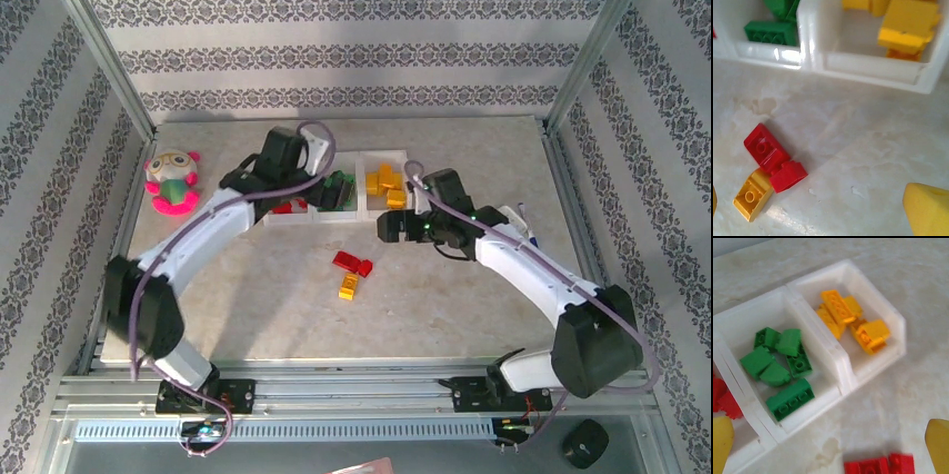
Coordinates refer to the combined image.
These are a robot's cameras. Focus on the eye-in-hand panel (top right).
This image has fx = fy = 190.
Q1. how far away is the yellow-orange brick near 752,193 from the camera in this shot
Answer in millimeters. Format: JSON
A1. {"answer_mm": 234}

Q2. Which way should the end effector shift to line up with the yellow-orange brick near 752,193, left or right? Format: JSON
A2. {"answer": "left"}

